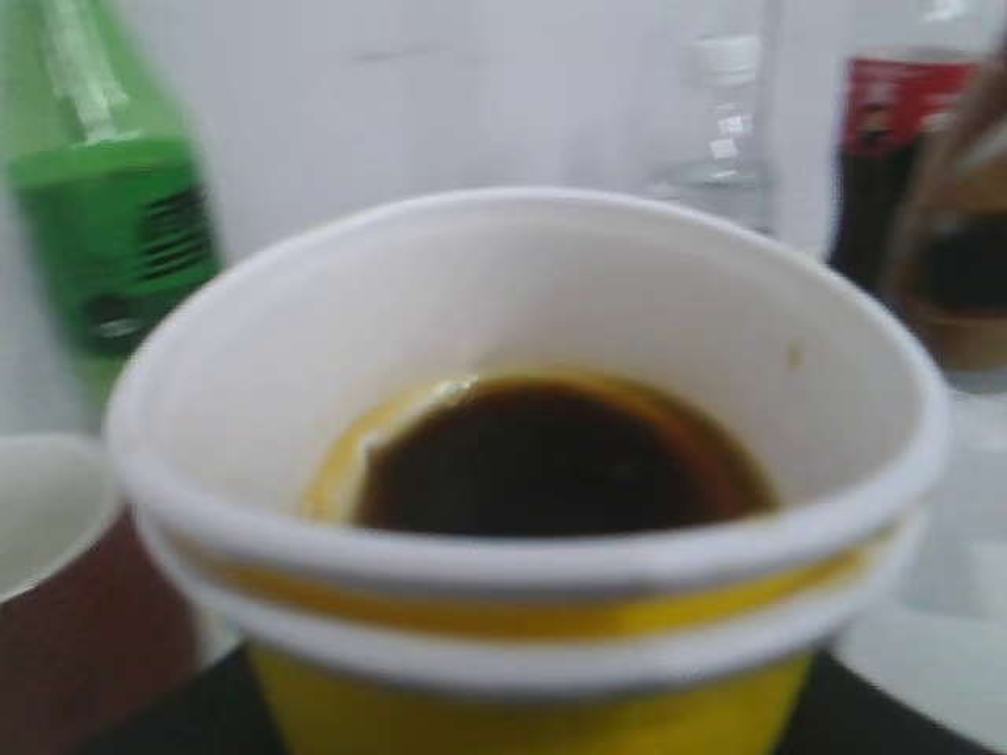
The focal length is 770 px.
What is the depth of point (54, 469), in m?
0.23
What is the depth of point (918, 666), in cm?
24.4
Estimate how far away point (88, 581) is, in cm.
18.6
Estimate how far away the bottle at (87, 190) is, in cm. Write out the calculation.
Real span ≈ 5.6 cm
Edges: (23, 213), (192, 154)
Span in the image = √((192 - 23)² + (213 - 154)²) = 179 px
Depth = focal length · real span / span in the image = 770 · 5.6 / 179 = 24.1 cm
